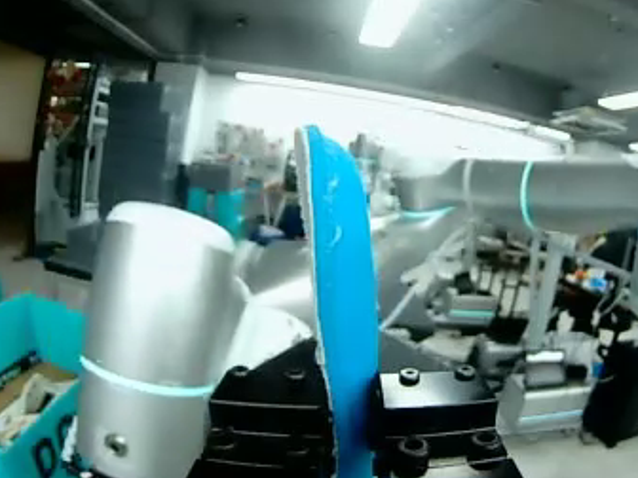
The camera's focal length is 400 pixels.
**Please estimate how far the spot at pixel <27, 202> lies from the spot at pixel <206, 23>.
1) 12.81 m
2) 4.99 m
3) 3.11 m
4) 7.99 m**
3) 3.11 m

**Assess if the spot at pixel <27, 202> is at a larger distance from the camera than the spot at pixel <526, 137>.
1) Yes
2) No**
2) No

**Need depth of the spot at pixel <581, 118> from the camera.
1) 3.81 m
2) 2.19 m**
1) 3.81 m

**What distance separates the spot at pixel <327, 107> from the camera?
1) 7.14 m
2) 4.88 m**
2) 4.88 m

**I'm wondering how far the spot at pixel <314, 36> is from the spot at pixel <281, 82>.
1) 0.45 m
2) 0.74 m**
2) 0.74 m

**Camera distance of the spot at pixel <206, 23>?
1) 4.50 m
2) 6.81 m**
1) 4.50 m

